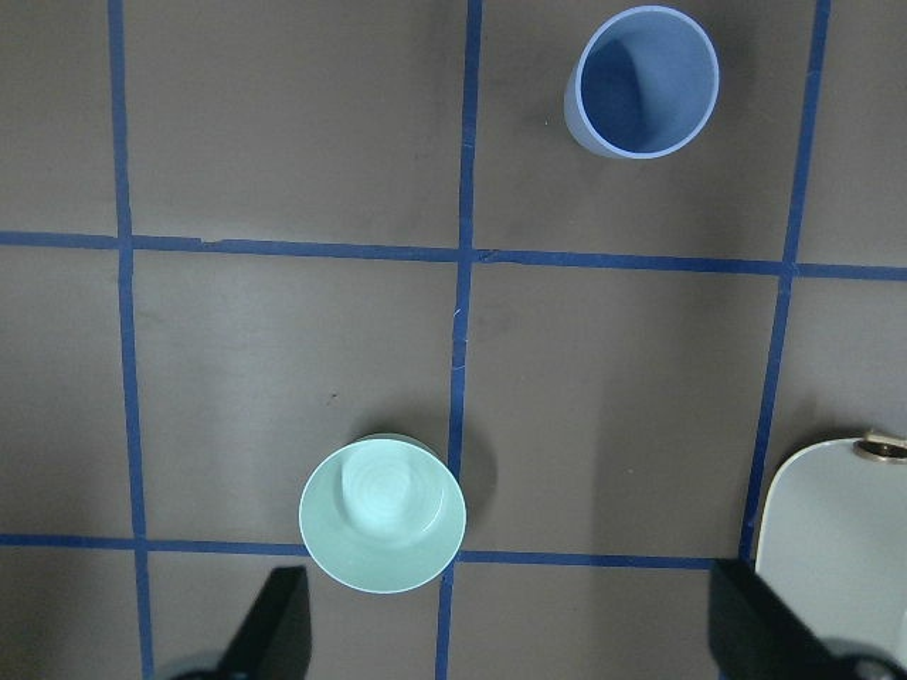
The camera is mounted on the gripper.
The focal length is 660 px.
Any idea how wide the mint-green bowl is? I need it in cm. Digits only.
11.7
